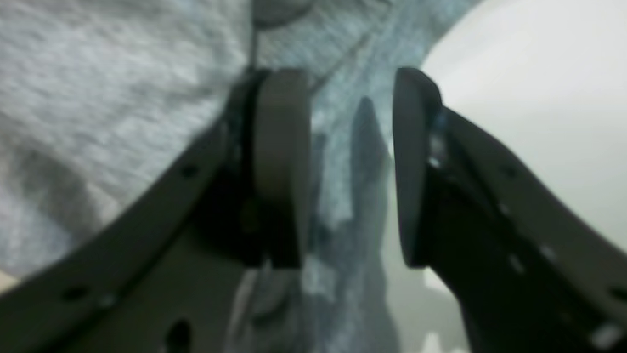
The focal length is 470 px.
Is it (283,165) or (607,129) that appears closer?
(283,165)

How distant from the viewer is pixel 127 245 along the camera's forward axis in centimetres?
6.9

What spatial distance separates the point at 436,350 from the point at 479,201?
0.124m

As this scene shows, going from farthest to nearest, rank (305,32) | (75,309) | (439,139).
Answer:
(305,32)
(439,139)
(75,309)

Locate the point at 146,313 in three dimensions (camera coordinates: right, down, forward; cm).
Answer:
(-2.1, 1.8, 6.6)

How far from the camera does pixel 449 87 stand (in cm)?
15.3

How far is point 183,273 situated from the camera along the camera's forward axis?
0.246 feet

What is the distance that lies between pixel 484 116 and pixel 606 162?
0.158 feet

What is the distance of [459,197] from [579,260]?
24 mm

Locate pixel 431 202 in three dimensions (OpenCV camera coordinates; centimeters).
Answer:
(2.3, 0.5, 8.9)

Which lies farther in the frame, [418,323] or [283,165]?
[418,323]

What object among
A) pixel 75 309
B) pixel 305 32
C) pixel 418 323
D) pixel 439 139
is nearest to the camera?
pixel 75 309

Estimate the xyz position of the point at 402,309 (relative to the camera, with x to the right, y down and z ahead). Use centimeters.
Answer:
(3.3, 4.9, 17.5)

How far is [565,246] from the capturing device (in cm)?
6.0

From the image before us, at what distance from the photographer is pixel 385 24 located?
121 mm

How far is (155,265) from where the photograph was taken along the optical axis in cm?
6.6

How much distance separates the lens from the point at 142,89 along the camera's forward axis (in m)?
0.120

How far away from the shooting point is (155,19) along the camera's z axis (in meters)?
0.118

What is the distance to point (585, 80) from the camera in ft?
0.487

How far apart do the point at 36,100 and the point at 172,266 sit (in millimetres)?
83

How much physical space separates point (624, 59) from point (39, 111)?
7.05 inches

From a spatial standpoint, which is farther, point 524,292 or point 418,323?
point 418,323

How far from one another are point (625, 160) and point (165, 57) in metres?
0.155
